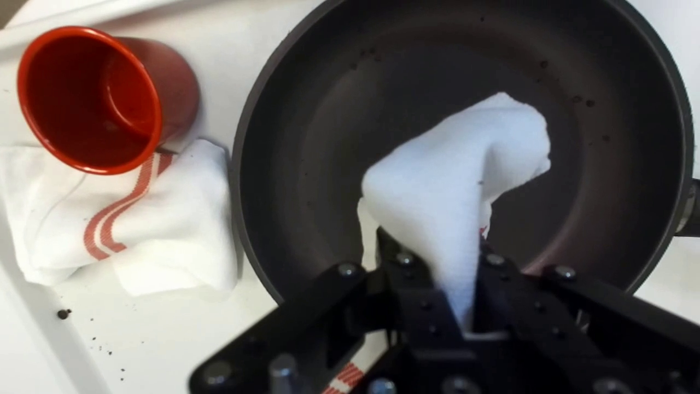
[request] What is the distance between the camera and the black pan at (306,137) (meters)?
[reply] around 0.330 meters
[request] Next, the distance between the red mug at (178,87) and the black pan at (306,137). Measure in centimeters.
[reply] around 10.1 centimeters
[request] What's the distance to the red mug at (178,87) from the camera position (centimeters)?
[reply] around 28.3 centimeters
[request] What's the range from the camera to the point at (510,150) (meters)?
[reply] around 0.139 meters
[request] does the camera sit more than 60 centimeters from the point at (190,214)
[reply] no
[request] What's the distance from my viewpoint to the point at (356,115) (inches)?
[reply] around 12.7 inches
